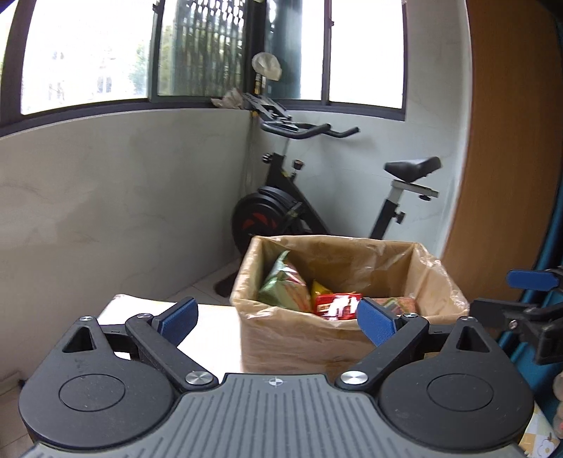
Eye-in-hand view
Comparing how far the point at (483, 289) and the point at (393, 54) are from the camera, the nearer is the point at (483, 289).
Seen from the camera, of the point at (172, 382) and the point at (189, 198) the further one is the point at (189, 198).
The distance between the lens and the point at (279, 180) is 126.7 centimeters.
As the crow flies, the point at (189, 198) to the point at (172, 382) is 133.6 centimeters.
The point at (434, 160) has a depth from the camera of 81.0 centimeters.
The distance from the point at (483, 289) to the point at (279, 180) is 100.0 centimeters.
